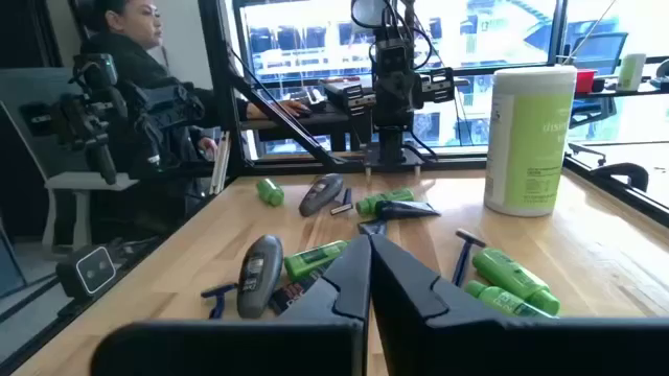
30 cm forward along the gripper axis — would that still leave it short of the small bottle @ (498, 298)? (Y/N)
N.
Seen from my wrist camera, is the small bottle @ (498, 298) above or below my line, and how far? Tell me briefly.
15.1 cm down in the tool frame.
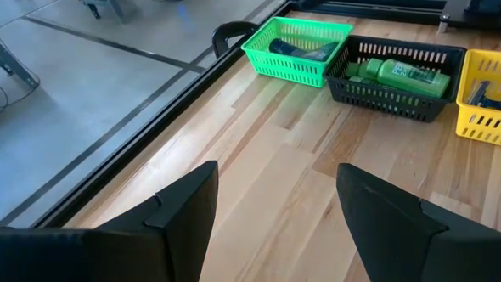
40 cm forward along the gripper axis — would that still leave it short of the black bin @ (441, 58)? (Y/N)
N.
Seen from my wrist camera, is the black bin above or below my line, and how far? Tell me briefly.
2.2 cm up in the tool frame.
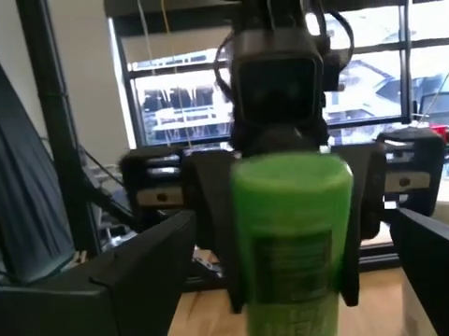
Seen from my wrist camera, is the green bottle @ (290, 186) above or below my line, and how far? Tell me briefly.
2.0 cm up in the tool frame.
